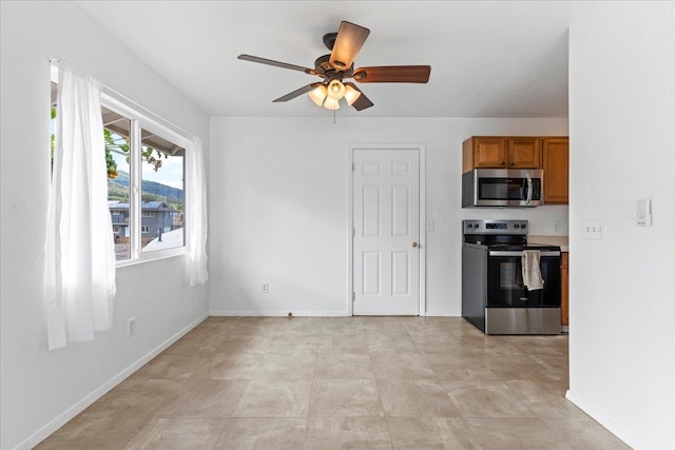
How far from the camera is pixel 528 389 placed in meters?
2.74

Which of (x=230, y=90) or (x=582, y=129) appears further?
(x=230, y=90)

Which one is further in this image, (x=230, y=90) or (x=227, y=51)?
(x=230, y=90)

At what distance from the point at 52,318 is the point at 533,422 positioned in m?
2.69

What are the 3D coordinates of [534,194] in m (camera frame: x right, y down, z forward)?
(2.17, -0.34, 4.42)

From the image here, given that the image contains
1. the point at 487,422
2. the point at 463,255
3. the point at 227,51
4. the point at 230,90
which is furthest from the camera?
the point at 463,255

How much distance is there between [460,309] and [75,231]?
4058 millimetres

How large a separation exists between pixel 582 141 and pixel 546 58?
997 millimetres

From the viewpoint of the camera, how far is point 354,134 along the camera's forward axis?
4859mm

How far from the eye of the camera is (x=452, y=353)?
348cm

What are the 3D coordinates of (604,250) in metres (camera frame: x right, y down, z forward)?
(1.51, 0.14, 2.26)

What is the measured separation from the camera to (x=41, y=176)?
83.0 inches

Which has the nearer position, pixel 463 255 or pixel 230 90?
pixel 230 90

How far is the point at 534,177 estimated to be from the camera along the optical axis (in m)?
4.43

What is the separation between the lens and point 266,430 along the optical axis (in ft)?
7.14

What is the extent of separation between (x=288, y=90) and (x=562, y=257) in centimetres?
329

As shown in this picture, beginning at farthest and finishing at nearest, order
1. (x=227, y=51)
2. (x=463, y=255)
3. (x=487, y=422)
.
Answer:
1. (x=463, y=255)
2. (x=227, y=51)
3. (x=487, y=422)

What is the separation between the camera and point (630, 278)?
2.06 m

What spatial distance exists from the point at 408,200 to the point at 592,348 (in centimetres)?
277

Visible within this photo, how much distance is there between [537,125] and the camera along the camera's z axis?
482cm

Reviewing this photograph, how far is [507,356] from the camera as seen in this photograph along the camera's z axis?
3428mm

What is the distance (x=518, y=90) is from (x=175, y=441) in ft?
12.8

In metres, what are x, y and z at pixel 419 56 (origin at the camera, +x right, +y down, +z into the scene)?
(0.63, -1.29, 3.06)
